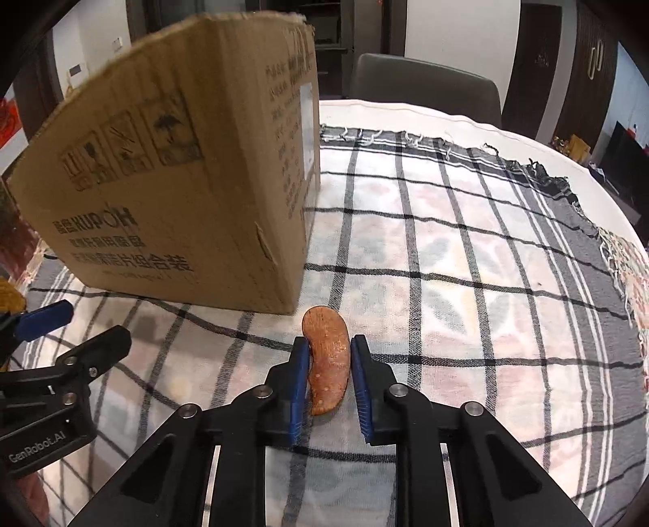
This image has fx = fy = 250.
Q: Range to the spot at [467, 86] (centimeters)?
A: The camera is 38.4 cm from the spot at [467, 86].
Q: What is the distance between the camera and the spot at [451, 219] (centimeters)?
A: I'd estimate 20.0 cm.
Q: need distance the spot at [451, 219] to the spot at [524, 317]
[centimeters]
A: Straight line: 10.6 cm.
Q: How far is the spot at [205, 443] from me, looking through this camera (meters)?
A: 0.061 m or so.
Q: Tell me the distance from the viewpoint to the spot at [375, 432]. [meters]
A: 0.065 m.
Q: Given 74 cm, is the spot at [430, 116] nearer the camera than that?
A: yes
